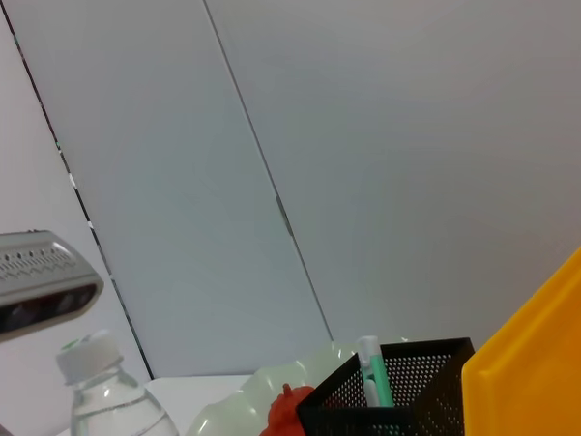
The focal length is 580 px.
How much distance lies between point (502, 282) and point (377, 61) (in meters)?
0.227

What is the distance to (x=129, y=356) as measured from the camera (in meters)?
0.943

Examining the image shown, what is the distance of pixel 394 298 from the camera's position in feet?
1.962

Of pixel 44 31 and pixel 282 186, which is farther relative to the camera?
pixel 44 31

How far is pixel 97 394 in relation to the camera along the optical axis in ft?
1.074

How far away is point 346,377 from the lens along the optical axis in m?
0.342

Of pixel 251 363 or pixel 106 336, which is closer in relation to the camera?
pixel 106 336

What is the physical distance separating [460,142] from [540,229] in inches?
3.83

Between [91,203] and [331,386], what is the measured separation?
68.7 centimetres

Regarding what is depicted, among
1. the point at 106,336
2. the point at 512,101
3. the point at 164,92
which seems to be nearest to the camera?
the point at 106,336

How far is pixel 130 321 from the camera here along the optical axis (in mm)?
950

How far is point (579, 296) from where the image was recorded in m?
0.318

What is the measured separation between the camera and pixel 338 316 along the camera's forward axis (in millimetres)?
655

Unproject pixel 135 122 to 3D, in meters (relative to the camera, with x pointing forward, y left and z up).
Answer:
(0.787, 0.207, 0.128)

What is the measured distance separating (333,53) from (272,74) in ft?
0.268

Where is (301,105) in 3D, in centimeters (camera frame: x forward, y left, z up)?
(60.2, -1.1, 11.5)

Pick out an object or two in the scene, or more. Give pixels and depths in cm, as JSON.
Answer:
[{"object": "bottle", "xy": [106, 398], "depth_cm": 32.8}]

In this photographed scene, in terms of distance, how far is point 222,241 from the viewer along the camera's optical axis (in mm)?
744
